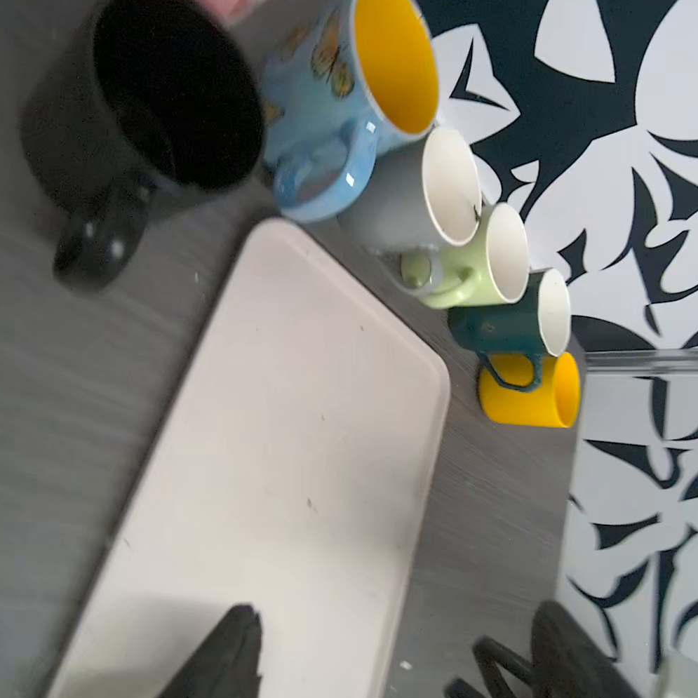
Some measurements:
Input: How far should the hand move laterally to line up with the mug @ 348,76? A rough figure will do.
Output: left 22 mm
Input: teleop check: sideways distance from claw to the handle @ 306,210? A rough figure will do.
Output: left 51 mm
Input: Along the viewing direction, how far away is the mug @ 348,76? A rough figure will do.
Output: 261 mm
Input: Robot, how far forward along the approach axis is the handle @ 306,210 from your fingertips? A rough figure will do.
Output: 246 mm
